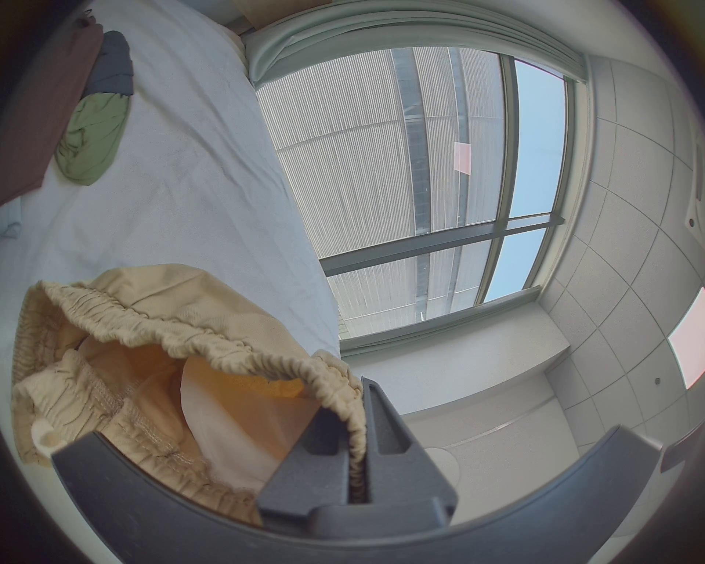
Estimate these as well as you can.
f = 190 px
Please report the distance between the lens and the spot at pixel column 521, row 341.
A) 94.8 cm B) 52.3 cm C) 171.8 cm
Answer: C) 171.8 cm
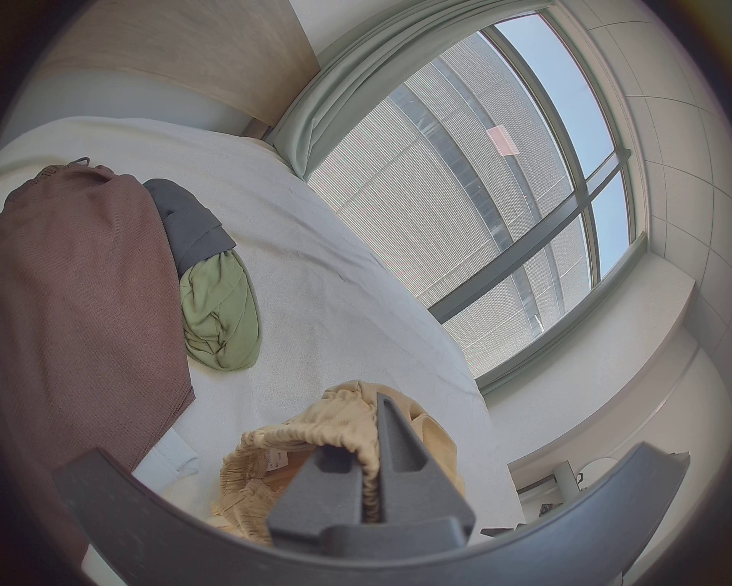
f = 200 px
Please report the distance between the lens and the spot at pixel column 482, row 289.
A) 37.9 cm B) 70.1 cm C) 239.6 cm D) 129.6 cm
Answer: D) 129.6 cm
